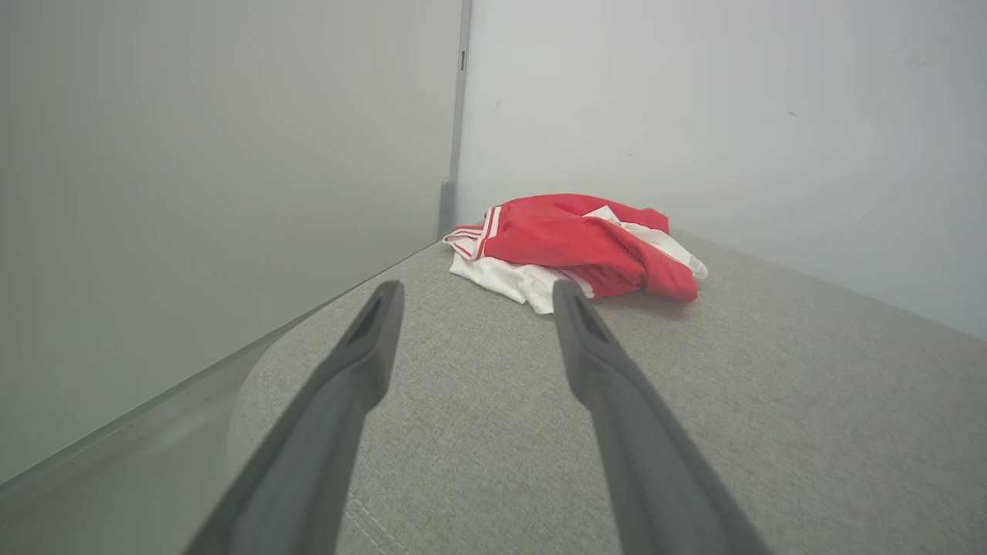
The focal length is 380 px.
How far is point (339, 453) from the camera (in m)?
0.065
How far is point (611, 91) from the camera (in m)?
0.665
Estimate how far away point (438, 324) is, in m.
0.310
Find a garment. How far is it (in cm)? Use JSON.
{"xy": [550, 237], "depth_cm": 31.7}
